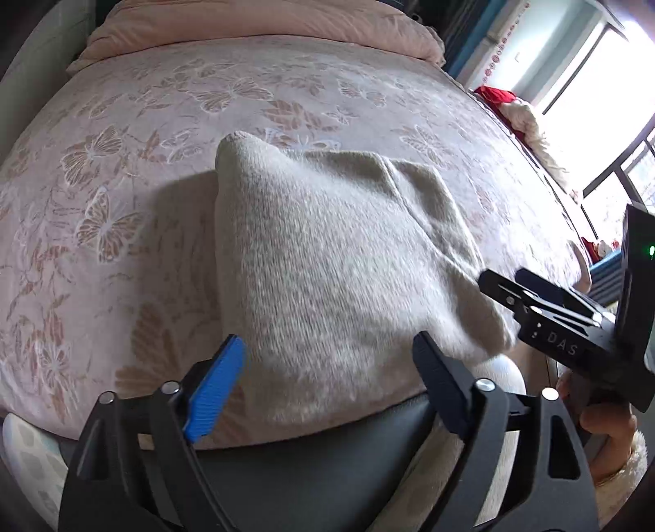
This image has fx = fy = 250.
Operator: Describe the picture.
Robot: A folded, fuzzy cream cloth item lies on a bed with a pale pink butterfly-and-leaf patterned cover, with black gripper jaws in front and a hand holding a black device at the right.
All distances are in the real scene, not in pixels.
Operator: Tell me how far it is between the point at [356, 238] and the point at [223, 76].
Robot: roughly 48.2 cm
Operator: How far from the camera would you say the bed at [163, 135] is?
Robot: roughly 27.0 cm
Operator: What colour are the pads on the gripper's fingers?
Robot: The visible pad is blue.
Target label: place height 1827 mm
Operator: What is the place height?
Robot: 1827 mm
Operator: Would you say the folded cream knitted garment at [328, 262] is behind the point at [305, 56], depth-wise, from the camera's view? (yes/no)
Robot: no
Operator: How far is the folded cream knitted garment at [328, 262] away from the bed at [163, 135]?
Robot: roughly 31.1 cm
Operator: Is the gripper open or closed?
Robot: The gripper is open.
